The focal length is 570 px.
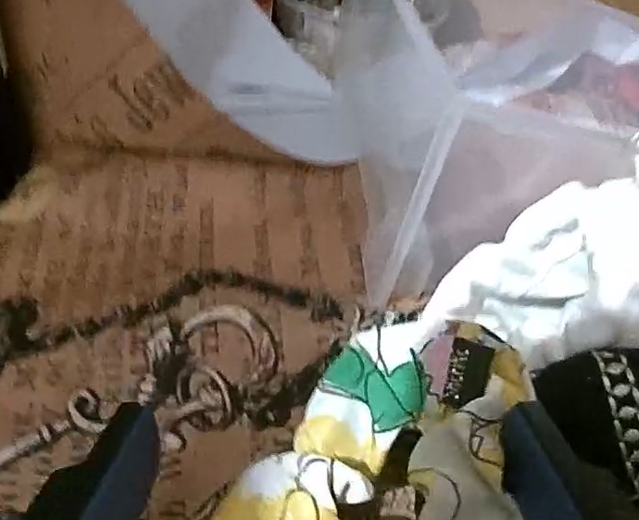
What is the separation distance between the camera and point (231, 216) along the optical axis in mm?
210

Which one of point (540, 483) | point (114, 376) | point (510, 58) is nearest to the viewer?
point (540, 483)

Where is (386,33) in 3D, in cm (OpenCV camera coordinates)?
(2.3, -8.0, 18.9)

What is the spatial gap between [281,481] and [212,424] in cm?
3.0

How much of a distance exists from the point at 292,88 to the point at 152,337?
156mm

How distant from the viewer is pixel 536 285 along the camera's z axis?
136 millimetres

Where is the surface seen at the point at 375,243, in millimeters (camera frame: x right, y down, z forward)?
(19, -6, 188)

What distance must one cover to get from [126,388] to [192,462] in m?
0.029

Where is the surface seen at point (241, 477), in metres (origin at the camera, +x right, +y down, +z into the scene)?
(-0.020, 0.054, 0.134)

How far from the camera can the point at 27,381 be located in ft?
0.471

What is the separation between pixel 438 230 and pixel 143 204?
0.357ft

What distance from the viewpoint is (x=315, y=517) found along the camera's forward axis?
115mm

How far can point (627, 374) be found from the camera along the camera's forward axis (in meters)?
0.117

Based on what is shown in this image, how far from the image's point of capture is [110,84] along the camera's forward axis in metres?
0.191

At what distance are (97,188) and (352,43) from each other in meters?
0.127

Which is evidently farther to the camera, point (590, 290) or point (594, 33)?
point (594, 33)

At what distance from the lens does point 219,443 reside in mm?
143

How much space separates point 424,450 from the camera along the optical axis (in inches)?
4.30

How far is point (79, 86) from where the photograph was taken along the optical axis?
198 millimetres

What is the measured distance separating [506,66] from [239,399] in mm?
260

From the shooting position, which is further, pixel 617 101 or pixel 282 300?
pixel 617 101

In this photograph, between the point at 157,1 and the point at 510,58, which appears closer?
the point at 157,1

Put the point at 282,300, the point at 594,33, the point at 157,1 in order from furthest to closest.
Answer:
the point at 594,33, the point at 157,1, the point at 282,300
